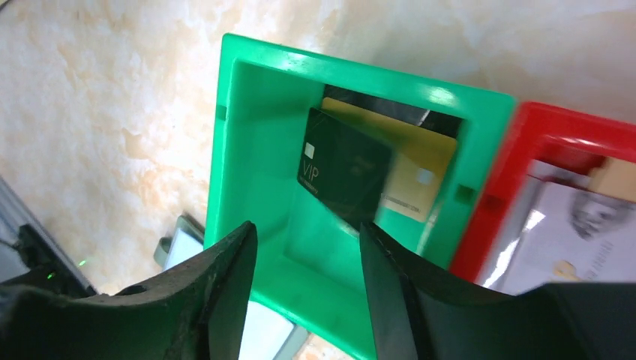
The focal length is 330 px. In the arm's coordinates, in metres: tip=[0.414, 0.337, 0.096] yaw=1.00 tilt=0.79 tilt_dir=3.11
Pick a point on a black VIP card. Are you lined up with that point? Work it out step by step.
Black VIP card: pixel (345, 157)
Spot straight below the gripper: (344, 204)
Error right in the picture: about -0.001 m
Error up in the picture: about 0.027 m
Picture right, in the arm's axes = (cos(yaw), sin(yaw)) = (cos(1.00), sin(1.00)) = (0.540, 0.841)
Picture up, in the arm's axes = (-sin(yaw), cos(yaw)) = (-0.841, 0.540)
Move = error right * picture right + error up * picture up = -0.001 * (0.540, 0.841) + 0.027 * (-0.841, 0.540) = (-0.023, 0.014) m
Target = tip + move = (0.414, 0.337) + (-0.023, 0.014) = (0.391, 0.351) m
Length of the move = sqrt((-0.023)^2 + 0.014^2) = 0.027 m
Lined up (within 0.02 m)? 0.027 >= 0.02, so no
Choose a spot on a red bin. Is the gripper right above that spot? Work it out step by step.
Red bin: pixel (566, 138)
Spot straight below the gripper: (344, 204)
Error right in the picture: about 0.091 m
Error up in the picture: about 0.044 m
Picture right, in the arm's axes = (cos(yaw), sin(yaw)) = (cos(1.00), sin(1.00)) = (0.540, 0.841)
Picture up, in the arm's axes = (-sin(yaw), cos(yaw)) = (-0.841, 0.540)
Move = error right * picture right + error up * picture up = 0.091 * (0.540, 0.841) + 0.044 * (-0.841, 0.540) = (0.012, 0.100) m
Target = tip + move = (0.414, 0.337) + (0.012, 0.100) = (0.426, 0.437) m
Length of the move = sqrt(0.012^2 + 0.100^2) = 0.101 m
Lined up (within 0.02 m)? 0.101 >= 0.02, so no
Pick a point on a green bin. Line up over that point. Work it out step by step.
Green bin: pixel (250, 194)
Spot straight below the gripper: (344, 204)
Error right in the picture: about -0.050 m
Error up in the picture: about 0.004 m
Picture right, in the arm's axes = (cos(yaw), sin(yaw)) = (cos(1.00), sin(1.00)) = (0.540, 0.841)
Picture up, in the arm's axes = (-sin(yaw), cos(yaw)) = (-0.841, 0.540)
Move = error right * picture right + error up * picture up = -0.050 * (0.540, 0.841) + 0.004 * (-0.841, 0.540) = (-0.030, -0.040) m
Target = tip + move = (0.414, 0.337) + (-0.030, -0.040) = (0.384, 0.297) m
Length of the move = sqrt((-0.030)^2 + (-0.040)^2) = 0.050 m
Lined up before moving (within 0.02 m)? 0.050 >= 0.02, so no
